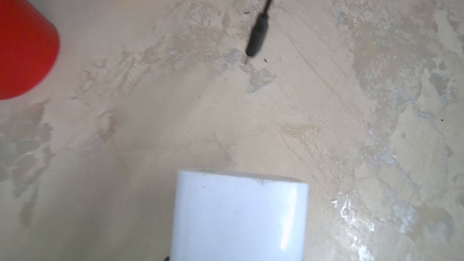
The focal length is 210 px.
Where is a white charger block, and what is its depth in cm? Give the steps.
Pixel: (237, 242)
Edge pixels: (171, 246), (302, 259)
Size in the image = sqrt((302 - 171)^2 + (259 - 246)^2) = 132 px
Real size: about 4.5 cm
Depth = focal length * real size / size in the image = 210 * 4.5 / 132 = 7.2 cm
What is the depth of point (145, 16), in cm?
23.6
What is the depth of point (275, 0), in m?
0.230
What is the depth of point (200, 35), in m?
0.224
